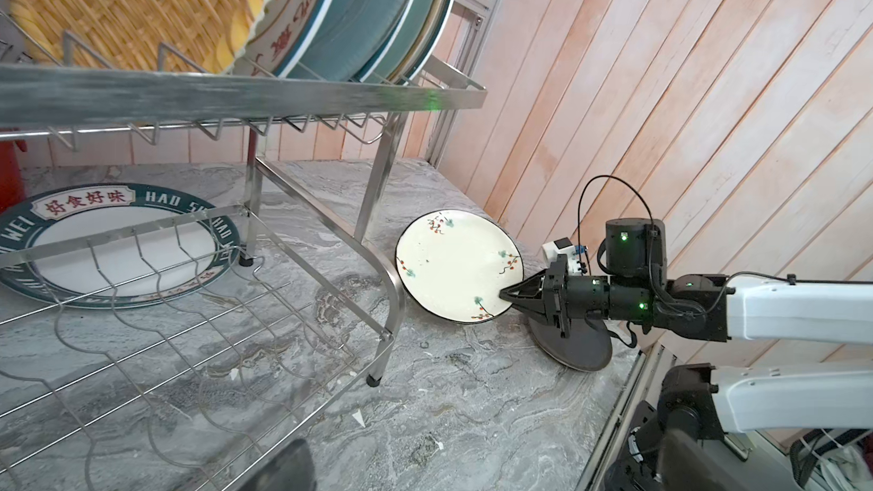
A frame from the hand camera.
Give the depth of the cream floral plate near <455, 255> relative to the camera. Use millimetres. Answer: about 566 mm
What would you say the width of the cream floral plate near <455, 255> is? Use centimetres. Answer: about 17 cm
